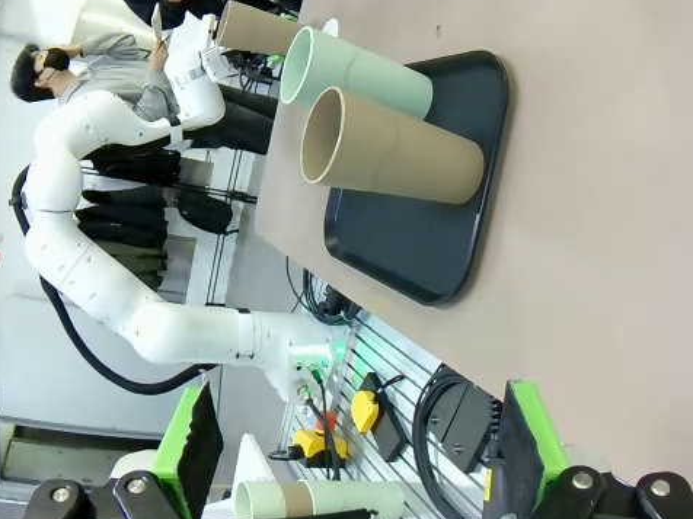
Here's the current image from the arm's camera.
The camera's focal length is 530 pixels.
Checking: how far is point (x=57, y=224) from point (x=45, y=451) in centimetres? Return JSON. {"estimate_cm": 451.6}
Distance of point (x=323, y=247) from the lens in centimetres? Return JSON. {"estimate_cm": 80.2}
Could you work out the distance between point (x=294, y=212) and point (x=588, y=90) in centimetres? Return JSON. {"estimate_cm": 62.5}
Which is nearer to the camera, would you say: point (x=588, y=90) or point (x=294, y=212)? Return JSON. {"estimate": "point (x=588, y=90)"}
